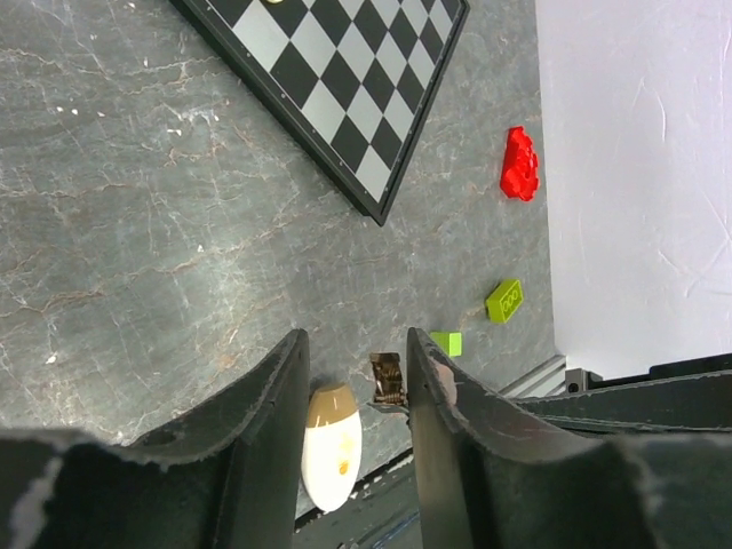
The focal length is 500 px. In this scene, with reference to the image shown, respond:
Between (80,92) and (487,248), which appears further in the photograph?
(487,248)

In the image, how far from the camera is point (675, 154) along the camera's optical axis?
710 millimetres

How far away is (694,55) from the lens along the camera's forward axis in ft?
2.254

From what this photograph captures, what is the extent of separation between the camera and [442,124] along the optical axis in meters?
0.556

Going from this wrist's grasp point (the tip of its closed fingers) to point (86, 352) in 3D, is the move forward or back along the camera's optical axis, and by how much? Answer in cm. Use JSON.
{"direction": "forward", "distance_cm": 11.7}

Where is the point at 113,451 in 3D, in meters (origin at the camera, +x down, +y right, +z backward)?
(0.013, -0.019, -0.037)

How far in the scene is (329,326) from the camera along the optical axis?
1.348ft

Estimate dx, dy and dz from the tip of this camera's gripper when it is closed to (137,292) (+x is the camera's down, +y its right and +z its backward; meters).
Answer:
(-0.009, -0.131, -0.139)

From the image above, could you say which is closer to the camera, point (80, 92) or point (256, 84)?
point (80, 92)

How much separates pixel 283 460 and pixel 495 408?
4.0cm

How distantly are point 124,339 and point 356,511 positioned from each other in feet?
0.861

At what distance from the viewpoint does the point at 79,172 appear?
26.5cm

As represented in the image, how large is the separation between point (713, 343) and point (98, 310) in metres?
0.775

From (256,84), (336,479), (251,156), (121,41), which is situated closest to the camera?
(121,41)

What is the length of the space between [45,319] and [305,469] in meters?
0.209

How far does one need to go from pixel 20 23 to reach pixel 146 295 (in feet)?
0.502

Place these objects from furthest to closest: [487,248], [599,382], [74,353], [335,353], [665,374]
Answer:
[487,248], [335,353], [74,353], [599,382], [665,374]

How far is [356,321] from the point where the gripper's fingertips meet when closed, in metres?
0.288

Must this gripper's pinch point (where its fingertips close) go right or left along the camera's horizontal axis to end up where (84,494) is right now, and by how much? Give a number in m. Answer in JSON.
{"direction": "left", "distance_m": 0.016}

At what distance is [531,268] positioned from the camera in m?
0.748

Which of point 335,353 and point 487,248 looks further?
point 487,248

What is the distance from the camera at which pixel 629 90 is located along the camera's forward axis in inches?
29.09

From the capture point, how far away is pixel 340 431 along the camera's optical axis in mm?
382

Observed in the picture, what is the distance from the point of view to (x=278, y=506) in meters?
0.087

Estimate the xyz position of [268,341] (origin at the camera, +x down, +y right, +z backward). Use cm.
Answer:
(4.9, -7.1, -36.1)

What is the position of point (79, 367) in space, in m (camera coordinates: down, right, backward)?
(0.050, -0.154, -0.263)

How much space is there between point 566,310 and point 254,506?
2.731ft
